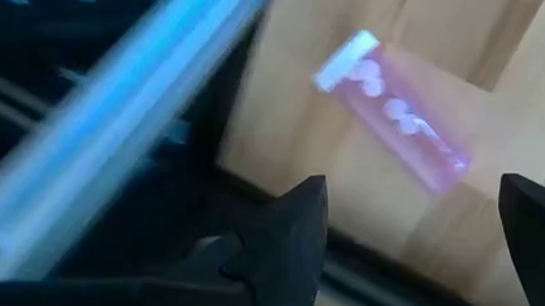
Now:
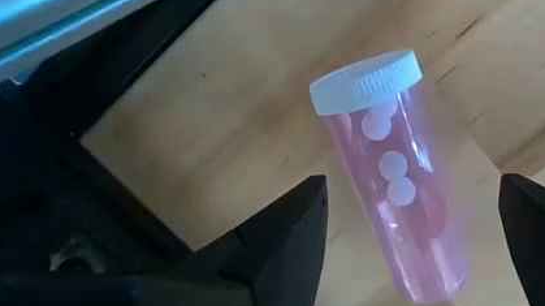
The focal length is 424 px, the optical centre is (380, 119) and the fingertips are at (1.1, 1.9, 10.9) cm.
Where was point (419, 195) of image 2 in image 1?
[419, 123]
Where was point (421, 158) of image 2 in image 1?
[412, 97]
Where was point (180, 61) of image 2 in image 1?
[256, 95]
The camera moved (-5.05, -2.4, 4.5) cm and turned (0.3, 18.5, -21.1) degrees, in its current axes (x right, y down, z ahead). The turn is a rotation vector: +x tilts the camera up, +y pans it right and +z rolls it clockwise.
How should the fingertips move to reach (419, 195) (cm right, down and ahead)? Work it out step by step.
Match in image 1: (419, 123)
Lens distortion: small
Without the rotation = (419, 123) rotated by (-0.3, -18.5, 21.1) degrees = (279, 114)
Parallax in x = 279 - 419 = -140 px
Pixels from centre = 279 - 380 = -101 px
Depth = (focal length · move right - pixels from centre · move ahead) / parallax = (424 · (-5.05) - (-101) · 4.5) / (-140) = (-2141.2 - (-454.5)) / (-140) = -1686.7 / (-140) = 12.0 cm
Right of the camera = (x - centre x) · depth / focal length = (419 - 380) · 12.0 / 424 = 1.1 cm
Down from the camera = (y - centre y) · depth / focal length = (195 - 119) · 12.0 / 424 = 2.2 cm
From the fingertips = (right, down, depth) - fingertips = (1.1, 2.2, 12.0) - (1.1, 1.9, 10.9) = (0.0, 0.3, 1.1) cm
Is that point where the fingertips would close? maybe
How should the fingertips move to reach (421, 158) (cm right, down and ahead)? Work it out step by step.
Match in image 1: (412, 97)
Lens distortion: small
Without the rotation = (412, 97) rotated by (-0.3, -18.5, 21.1) degrees = (282, 86)
Parallax in x = 282 - 421 = -139 px
Pixels from centre = 282 - 380 = -98 px
Depth = (focal length · move right - pixels from centre · move ahead) / parallax = (424 · (-5.05) - (-98) · 4.5) / (-139) = (-2141.2 - (-441)) / (-139) = -1700.2 / (-139) = 12.2 cm
Right of the camera = (x - centre x) · depth / focal length = (421 - 380) · 12.2 / 424 = 1.2 cm
Down from the camera = (y - centre y) · depth / focal length = (158 - 119) · 12.2 / 424 = 1.1 cm
From the fingertips = (right, down, depth) - fingertips = (1.2, 1.1, 12.2) - (1.1, 1.9, 10.9) = (0.1, -0.8, 1.3) cm
Is that point where the fingertips would close? maybe
